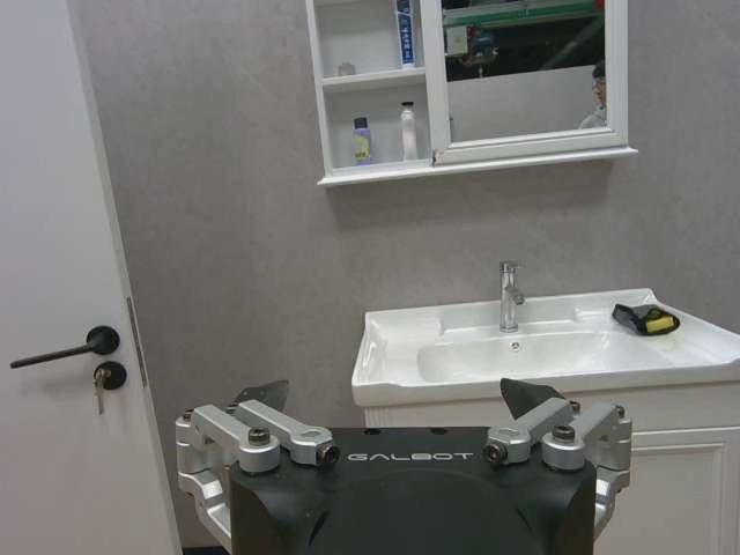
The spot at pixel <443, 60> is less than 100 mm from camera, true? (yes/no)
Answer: no
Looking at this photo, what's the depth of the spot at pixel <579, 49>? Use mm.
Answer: about 194 mm
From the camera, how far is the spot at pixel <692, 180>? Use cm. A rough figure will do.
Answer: about 20 cm
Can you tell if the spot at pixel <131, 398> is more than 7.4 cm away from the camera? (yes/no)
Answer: yes
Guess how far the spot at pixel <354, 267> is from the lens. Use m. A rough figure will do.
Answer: about 0.22 m
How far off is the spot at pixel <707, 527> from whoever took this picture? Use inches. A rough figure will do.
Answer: about 7 in
